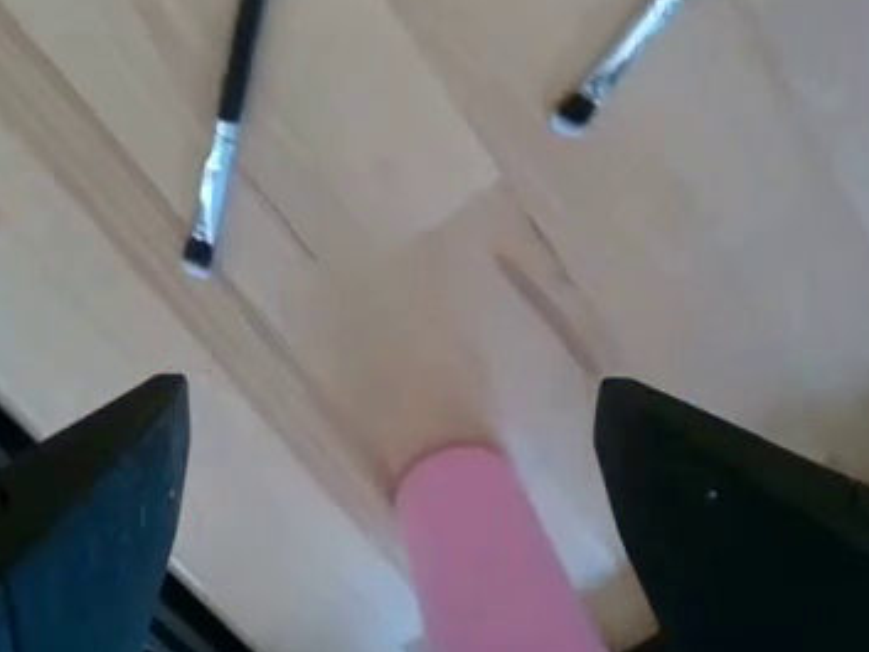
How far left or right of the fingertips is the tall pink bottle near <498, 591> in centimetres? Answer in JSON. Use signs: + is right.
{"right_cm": 3.9}
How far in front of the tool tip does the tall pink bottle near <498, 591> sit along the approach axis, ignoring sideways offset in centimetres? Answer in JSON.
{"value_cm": 8.9}
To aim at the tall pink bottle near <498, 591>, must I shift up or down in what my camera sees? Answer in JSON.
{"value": "down"}
